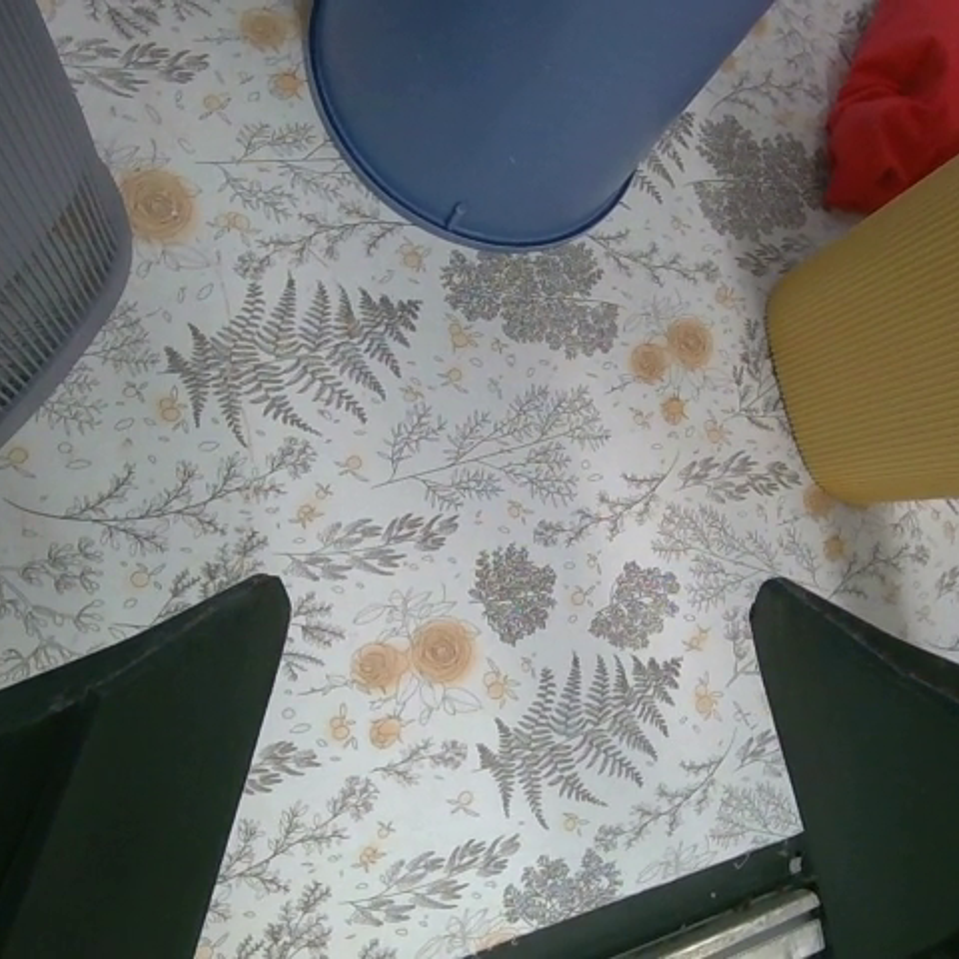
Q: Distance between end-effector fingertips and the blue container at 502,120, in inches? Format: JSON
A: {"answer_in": 13.4}
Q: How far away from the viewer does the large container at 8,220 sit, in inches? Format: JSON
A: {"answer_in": 11.8}
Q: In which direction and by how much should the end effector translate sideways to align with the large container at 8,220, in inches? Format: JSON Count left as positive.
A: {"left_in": 7.9}
